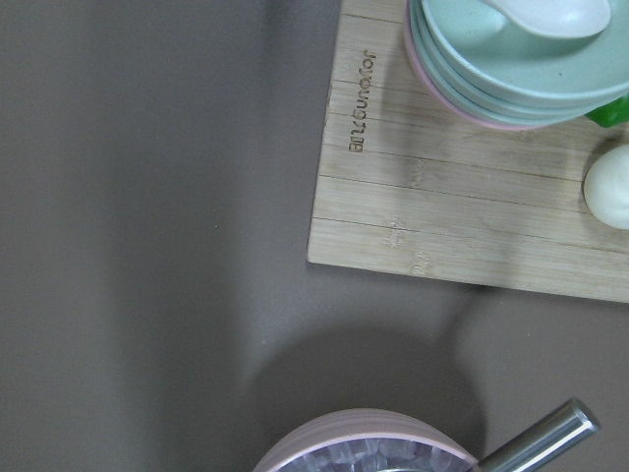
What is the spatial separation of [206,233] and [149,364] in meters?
0.112

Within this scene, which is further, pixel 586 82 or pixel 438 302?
pixel 438 302

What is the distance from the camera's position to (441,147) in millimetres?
328

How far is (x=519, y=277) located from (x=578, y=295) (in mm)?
49

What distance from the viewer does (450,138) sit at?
1.073 feet

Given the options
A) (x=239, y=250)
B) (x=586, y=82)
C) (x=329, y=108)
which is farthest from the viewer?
(x=239, y=250)

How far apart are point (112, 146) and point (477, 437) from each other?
14.29 inches

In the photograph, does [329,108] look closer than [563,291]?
Yes

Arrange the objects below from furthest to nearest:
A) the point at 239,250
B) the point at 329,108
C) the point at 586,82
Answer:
the point at 239,250
the point at 329,108
the point at 586,82

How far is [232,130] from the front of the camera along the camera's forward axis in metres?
0.335

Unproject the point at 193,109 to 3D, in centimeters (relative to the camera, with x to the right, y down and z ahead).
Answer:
(-9.0, -9.2, 33.3)

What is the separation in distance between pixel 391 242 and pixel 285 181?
91mm

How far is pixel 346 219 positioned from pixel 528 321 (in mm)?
167

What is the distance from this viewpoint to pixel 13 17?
322 millimetres

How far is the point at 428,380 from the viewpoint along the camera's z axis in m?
0.361

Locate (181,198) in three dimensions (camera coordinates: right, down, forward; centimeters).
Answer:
(-10.0, -2.7, 33.9)

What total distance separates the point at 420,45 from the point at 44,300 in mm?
318

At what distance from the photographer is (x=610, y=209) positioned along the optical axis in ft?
1.031

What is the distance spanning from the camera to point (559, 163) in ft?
1.091

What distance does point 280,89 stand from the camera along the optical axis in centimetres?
33.3

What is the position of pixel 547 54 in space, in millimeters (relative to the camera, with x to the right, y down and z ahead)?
(133, -103, 260)

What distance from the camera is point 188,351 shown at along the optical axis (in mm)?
352
